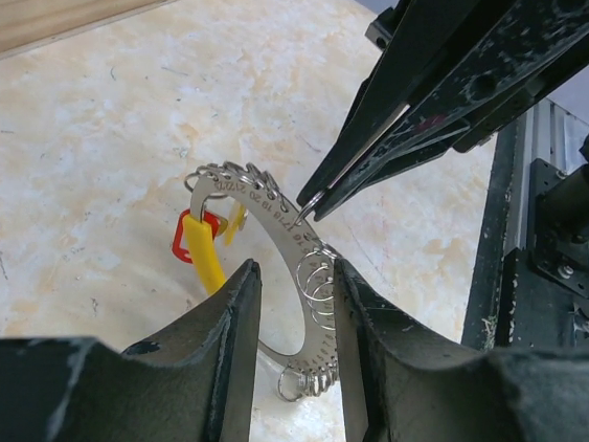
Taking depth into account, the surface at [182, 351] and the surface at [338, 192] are 4.1 in apart.
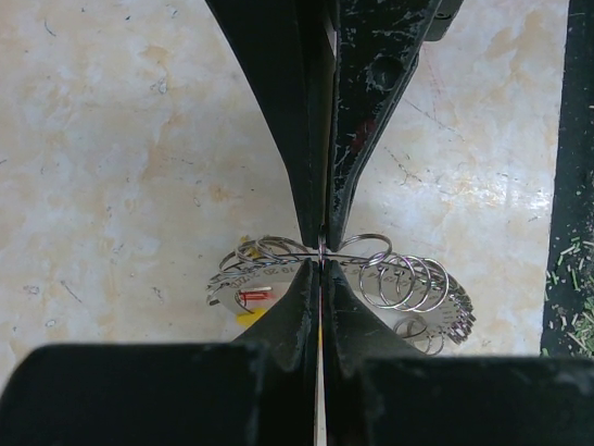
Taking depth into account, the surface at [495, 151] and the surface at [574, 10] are 5.4 in apart.
